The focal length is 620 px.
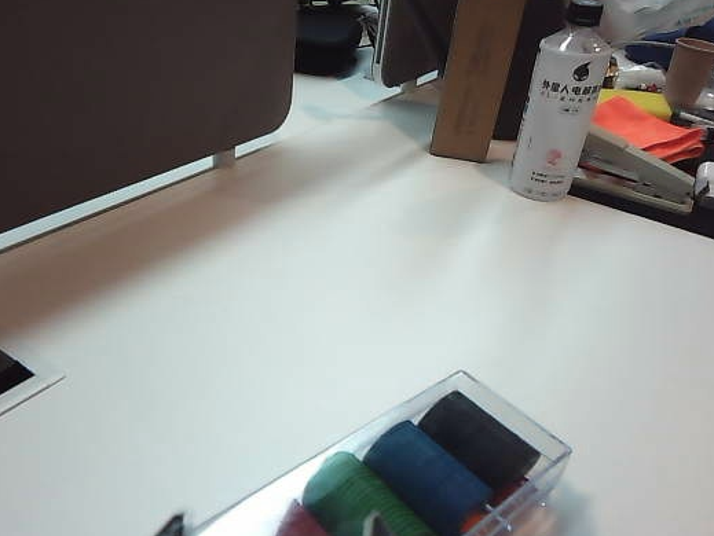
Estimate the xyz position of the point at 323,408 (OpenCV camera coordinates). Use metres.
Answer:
(-0.020, 0.087, 0.380)

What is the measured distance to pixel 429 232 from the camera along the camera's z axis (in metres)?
0.587

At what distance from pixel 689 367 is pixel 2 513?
44.3 centimetres

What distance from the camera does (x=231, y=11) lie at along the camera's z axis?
0.577 meters

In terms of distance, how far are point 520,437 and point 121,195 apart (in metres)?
0.428

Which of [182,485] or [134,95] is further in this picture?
[134,95]

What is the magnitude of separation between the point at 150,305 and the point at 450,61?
0.435 metres

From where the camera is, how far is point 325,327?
44.8 centimetres

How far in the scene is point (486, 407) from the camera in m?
0.336

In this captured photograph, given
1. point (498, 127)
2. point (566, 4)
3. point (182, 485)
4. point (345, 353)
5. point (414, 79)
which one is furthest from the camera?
point (414, 79)

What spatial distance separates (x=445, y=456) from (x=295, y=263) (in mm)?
248

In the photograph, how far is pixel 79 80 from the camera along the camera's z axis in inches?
18.46

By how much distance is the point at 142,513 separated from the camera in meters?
0.306

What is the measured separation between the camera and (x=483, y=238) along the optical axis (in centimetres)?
59.0

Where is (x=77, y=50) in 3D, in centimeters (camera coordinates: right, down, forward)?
(-20.4, -15.9, 46.0)

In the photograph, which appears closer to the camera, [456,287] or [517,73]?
[456,287]

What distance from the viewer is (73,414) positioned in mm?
354

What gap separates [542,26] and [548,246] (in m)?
0.285

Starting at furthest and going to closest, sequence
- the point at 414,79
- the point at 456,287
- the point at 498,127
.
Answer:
the point at 414,79
the point at 498,127
the point at 456,287

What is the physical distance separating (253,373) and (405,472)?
137 millimetres

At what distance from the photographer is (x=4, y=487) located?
1.013 feet

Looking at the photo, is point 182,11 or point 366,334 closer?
point 366,334

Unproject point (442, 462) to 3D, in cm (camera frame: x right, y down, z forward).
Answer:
(4.2, 9.6, 30.6)
